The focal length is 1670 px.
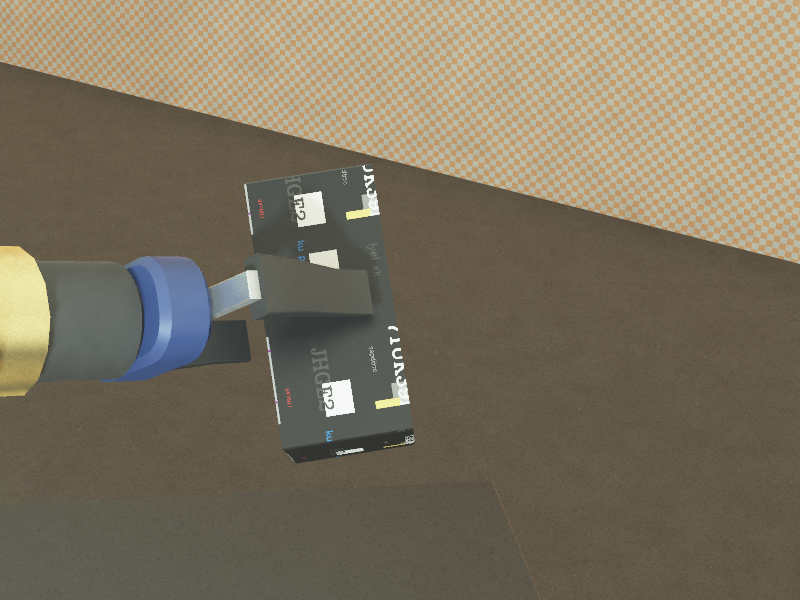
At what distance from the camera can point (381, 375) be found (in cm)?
76.7

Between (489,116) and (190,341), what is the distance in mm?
2730

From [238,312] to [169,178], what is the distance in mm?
607

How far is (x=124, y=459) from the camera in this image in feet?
8.04

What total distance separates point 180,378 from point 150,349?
1979 mm

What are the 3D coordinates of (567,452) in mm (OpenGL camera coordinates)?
(255, -232, -2540)

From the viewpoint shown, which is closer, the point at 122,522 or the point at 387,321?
the point at 387,321

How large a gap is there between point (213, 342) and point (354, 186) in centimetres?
10.9

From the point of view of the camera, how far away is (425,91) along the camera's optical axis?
345.2 centimetres

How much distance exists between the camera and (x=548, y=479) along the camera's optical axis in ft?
8.10

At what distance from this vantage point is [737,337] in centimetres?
291.4

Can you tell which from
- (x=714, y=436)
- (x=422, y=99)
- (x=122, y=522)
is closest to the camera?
(x=122, y=522)

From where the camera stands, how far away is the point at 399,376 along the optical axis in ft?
2.52

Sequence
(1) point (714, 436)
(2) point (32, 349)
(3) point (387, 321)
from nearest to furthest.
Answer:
(2) point (32, 349) → (3) point (387, 321) → (1) point (714, 436)

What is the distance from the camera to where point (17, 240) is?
3.10 metres

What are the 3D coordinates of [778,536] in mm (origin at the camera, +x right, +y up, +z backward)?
(538, -336, -2370)

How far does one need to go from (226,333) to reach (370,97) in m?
2.73

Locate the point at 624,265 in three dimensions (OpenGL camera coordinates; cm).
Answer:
(42.4, 6.5, -315.2)

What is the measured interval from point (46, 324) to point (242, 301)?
8.3cm

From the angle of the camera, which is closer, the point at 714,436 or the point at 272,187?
the point at 272,187

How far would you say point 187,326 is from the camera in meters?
0.71

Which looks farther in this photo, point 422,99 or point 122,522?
point 422,99

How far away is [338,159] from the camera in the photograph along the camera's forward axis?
11.628ft
